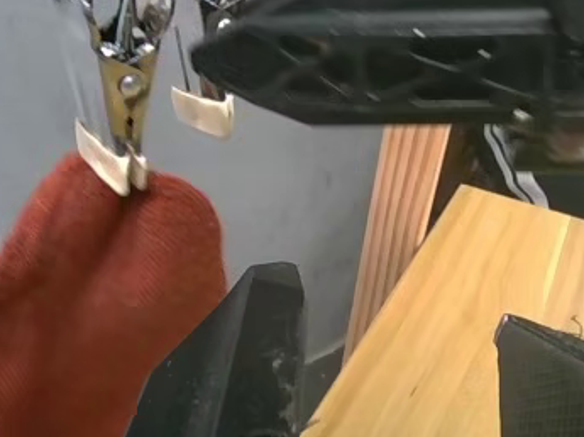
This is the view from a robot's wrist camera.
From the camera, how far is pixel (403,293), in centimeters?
45.0 cm
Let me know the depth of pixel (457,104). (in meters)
0.132 m
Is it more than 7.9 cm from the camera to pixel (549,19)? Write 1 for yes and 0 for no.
1
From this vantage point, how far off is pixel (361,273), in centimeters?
66.8 cm
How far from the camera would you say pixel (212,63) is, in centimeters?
13.9 cm
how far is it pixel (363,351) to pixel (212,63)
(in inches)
11.4 in
